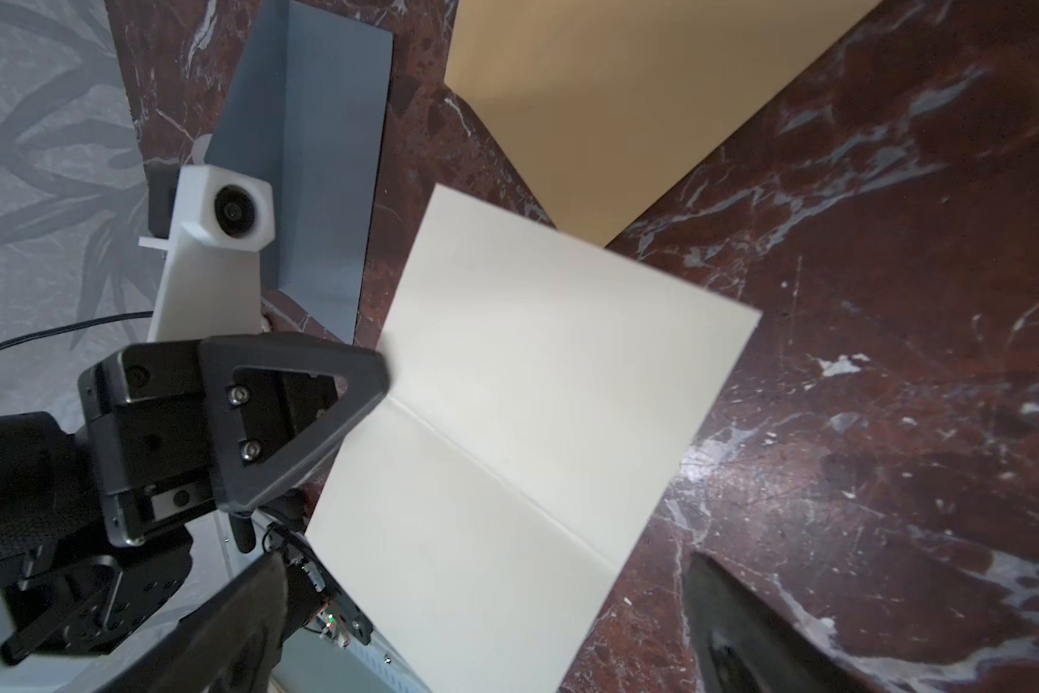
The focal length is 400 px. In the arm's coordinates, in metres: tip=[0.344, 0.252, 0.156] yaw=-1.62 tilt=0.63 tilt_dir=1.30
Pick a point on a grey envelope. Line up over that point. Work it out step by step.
Grey envelope: pixel (298, 132)
Going straight down, the gripper lands at: (545, 493)
Offset right in the picture: about -0.284 m
Offset up in the picture: about 0.120 m
Picture right, in the arm's axes = (cos(yaw), sin(yaw)) = (cos(-1.62), sin(-1.62)) = (-0.049, -0.999)
Picture up, in the arm's axes = (-sin(yaw), cos(yaw)) = (0.999, -0.049)
Move = offset right * picture right + offset up * picture up = -0.284 * (-0.049, -0.999) + 0.120 * (0.999, -0.049) = (0.134, 0.278) m
Goal = tip + move = (0.344, 0.252) + (0.134, 0.278) = (0.478, 0.530) m
Length of the move = sqrt(0.134^2 + 0.278^2) = 0.309 m
Already lined up (within 0.02 m)? 0.309 >= 0.02, so no
